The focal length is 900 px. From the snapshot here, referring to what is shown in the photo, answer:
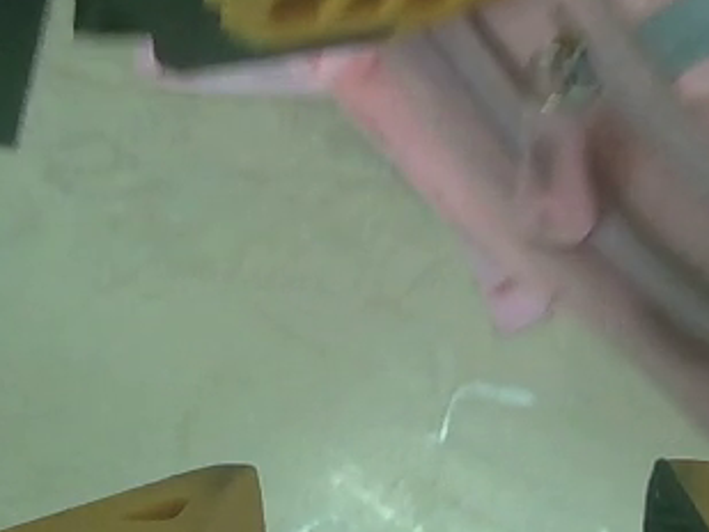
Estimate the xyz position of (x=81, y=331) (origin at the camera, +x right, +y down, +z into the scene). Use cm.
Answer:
(-8.1, 1.9, 28.2)

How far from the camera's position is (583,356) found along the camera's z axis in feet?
0.691

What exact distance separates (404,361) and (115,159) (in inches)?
4.50

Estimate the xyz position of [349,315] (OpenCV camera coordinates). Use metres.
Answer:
(-0.001, 0.013, 0.241)

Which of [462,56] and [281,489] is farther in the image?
[281,489]

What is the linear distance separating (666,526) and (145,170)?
0.717ft

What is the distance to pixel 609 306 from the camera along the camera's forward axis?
6.14 inches

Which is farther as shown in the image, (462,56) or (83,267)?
(83,267)

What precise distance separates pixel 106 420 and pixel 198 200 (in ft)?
0.228

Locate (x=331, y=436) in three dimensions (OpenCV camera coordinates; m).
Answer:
(-0.005, 0.044, 0.240)

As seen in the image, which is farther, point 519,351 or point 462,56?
point 519,351

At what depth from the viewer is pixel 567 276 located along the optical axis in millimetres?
157

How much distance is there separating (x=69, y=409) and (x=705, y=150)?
216 mm

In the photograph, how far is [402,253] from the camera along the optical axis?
9.24 inches

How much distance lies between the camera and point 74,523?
0.271 feet

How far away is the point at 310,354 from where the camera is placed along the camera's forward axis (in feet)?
0.805

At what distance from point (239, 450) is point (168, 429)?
2.4cm

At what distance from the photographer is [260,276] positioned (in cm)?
25.5

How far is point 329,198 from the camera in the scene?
0.246 meters

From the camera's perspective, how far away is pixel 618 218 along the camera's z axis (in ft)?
0.477
